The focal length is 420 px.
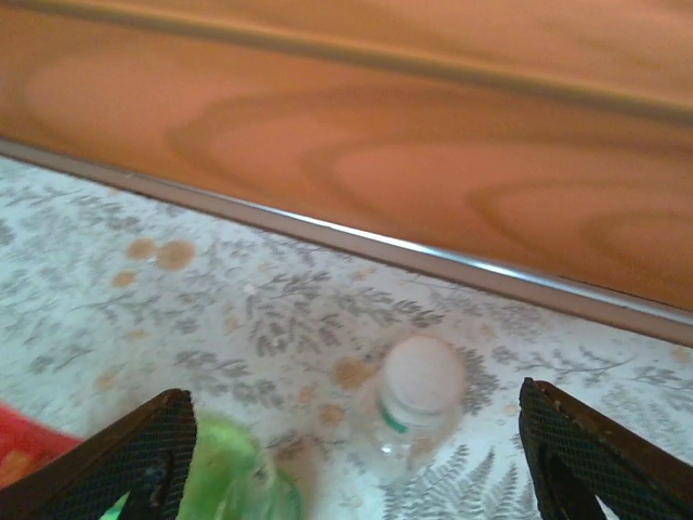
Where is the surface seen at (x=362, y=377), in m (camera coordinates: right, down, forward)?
(0.012, 0.098, 0.364)

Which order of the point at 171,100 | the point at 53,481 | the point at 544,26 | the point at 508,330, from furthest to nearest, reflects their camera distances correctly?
the point at 171,100, the point at 508,330, the point at 544,26, the point at 53,481

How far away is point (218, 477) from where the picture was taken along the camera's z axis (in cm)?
16.0

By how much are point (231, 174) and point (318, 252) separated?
14.5 cm

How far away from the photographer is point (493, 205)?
0.393 metres

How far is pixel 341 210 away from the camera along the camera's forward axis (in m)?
0.469

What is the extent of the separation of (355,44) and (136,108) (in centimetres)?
27.0

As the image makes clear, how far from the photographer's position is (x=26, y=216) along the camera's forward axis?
1.556ft

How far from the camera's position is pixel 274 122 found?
402mm

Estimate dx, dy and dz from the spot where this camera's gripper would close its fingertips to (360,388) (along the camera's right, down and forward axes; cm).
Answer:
(0.8, 7.4, 26.3)

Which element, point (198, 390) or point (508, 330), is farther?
point (508, 330)

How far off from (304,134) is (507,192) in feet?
0.637

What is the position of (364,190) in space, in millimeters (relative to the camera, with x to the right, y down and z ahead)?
(17, -76, 433)

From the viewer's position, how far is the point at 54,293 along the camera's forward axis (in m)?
0.416

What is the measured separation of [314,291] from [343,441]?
5.58 inches

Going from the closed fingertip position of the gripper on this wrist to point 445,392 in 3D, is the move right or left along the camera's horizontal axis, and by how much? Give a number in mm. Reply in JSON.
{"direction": "right", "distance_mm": 43}

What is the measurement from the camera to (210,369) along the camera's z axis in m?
0.369

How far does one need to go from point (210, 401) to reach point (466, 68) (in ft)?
1.077

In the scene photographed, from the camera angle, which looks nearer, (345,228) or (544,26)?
(544,26)

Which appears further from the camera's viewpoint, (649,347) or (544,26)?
(649,347)

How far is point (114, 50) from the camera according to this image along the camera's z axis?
1.303 ft

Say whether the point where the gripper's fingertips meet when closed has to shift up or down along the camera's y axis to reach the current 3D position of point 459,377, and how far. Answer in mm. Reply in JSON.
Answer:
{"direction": "down", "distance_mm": 22}

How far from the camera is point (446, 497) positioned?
310mm

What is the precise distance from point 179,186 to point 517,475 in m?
0.463

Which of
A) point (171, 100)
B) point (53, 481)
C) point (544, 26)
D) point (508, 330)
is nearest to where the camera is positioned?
point (53, 481)

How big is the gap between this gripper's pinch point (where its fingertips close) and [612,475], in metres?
0.050

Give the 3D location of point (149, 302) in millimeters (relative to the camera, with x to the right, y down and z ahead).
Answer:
(-193, 38, 409)
